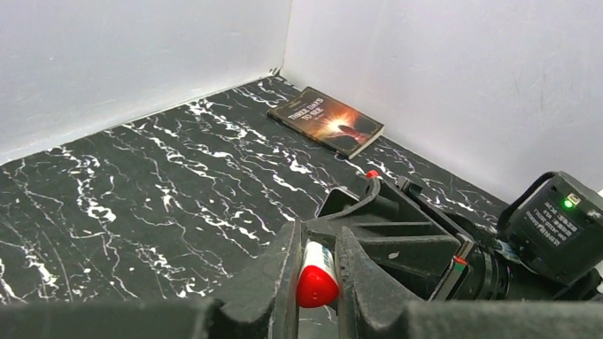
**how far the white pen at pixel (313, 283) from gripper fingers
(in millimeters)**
39

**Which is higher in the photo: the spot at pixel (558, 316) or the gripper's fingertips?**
the gripper's fingertips

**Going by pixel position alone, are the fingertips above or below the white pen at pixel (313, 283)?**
above

